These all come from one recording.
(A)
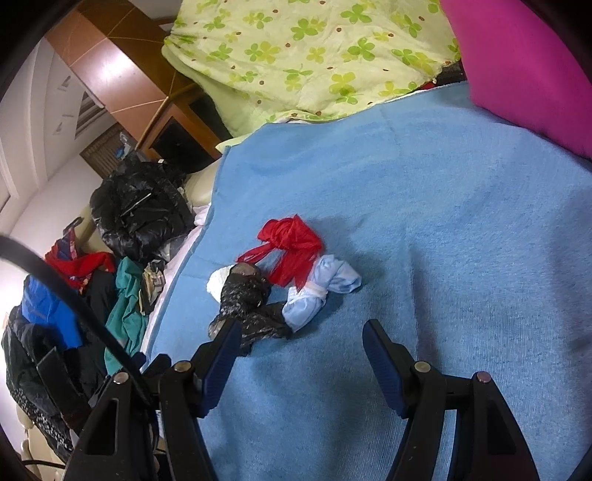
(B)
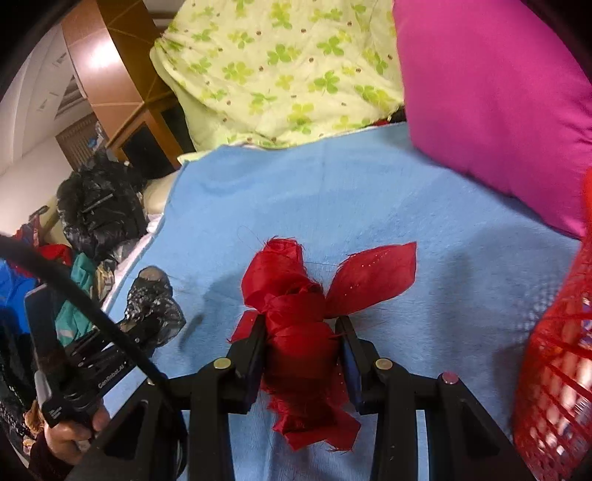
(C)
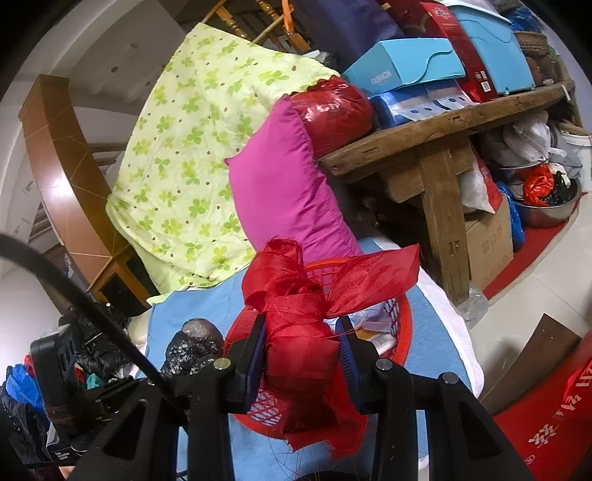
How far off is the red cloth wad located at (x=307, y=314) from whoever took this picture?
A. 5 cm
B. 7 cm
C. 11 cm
C.
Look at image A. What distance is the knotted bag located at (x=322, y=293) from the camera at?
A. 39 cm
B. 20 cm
B.
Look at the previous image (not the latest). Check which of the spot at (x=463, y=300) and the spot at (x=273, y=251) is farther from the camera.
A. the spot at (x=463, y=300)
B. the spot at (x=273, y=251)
A.
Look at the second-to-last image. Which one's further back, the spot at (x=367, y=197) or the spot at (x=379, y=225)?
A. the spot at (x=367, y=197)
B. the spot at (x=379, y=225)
A.
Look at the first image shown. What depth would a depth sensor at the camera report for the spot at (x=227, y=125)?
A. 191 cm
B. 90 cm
B.
